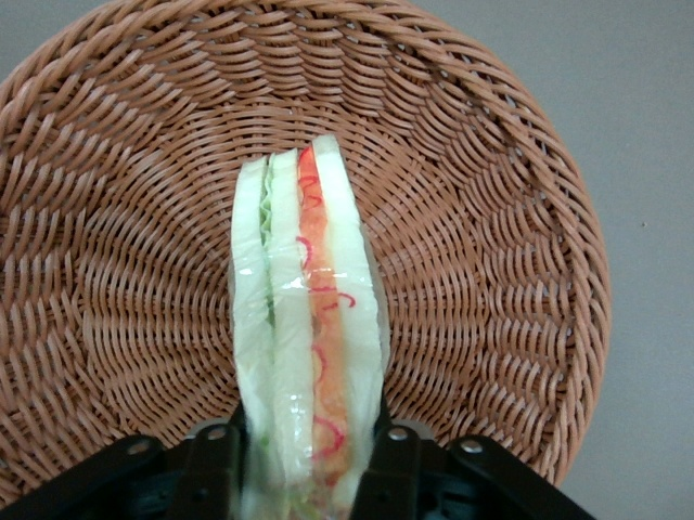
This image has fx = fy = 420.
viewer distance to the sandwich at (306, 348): 13.0cm
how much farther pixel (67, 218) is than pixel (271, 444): 8.6cm
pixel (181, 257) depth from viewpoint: 21.7cm
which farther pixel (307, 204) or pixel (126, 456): pixel (307, 204)
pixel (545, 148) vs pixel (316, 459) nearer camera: pixel (316, 459)
